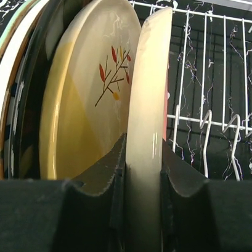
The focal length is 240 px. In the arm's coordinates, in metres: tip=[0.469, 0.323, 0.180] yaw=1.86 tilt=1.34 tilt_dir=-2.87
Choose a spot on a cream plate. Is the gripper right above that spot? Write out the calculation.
Cream plate: pixel (153, 81)
Going straight down, the gripper lands at: (141, 140)
Error right in the picture ≈ 0.002 m
Error up in the picture ≈ 0.004 m
Picture right, in the arm's axes = (cos(yaw), sin(yaw)) = (cos(1.86), sin(1.86)) = (-0.285, 0.958)
Picture up, in the arm's axes = (-sin(yaw), cos(yaw)) = (-0.958, -0.285)
Move = error right * picture right + error up * picture up = 0.002 * (-0.285, 0.958) + 0.004 * (-0.958, -0.285) = (-0.004, 0.001) m
New position = tip + move = (0.469, 0.323) + (-0.004, 0.001) = (0.465, 0.324) m
Distance to move = sqrt((-0.004)^2 + 0.001^2) = 0.004 m
Lined up (within 0.02 m)? 0.004 < 0.02, so yes
